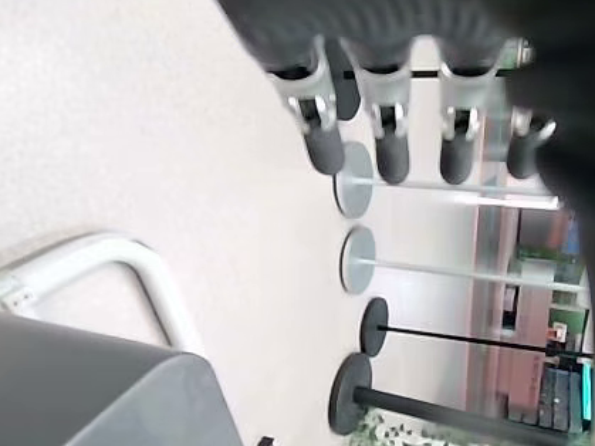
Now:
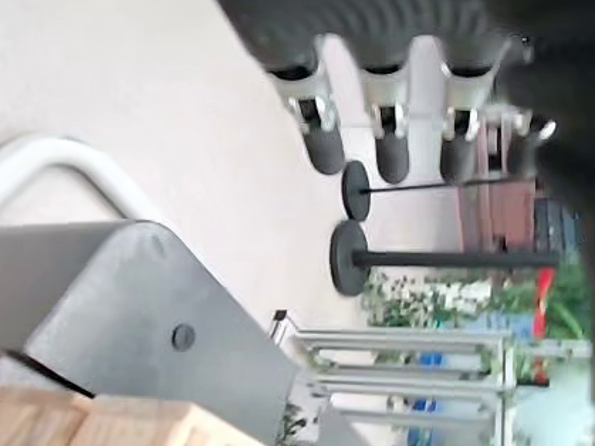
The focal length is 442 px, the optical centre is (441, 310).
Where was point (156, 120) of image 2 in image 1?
[222, 241]
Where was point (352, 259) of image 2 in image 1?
[354, 394]
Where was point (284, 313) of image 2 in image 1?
[270, 441]
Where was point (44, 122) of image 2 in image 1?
[123, 225]
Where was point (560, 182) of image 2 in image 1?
on the gripper
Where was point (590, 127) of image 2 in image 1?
on the gripper
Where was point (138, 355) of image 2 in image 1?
out of view
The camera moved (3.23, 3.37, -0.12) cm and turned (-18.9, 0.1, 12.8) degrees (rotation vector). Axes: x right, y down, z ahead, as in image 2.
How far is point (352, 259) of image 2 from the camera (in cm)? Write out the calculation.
In image 1: (354, 394)
Lens distortion: small
With the camera's turn undone = (354, 394) rotated by (18.9, -0.1, -12.8) degrees = (359, 265)
Shift in x = 359 - 352 = 7 px, too small to triangulate
Estimated depth ≈ 176.6 cm
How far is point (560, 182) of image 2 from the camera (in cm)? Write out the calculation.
In image 1: it moves with the camera, so can't triangulate
Estimated depth ≈ 7.5 cm
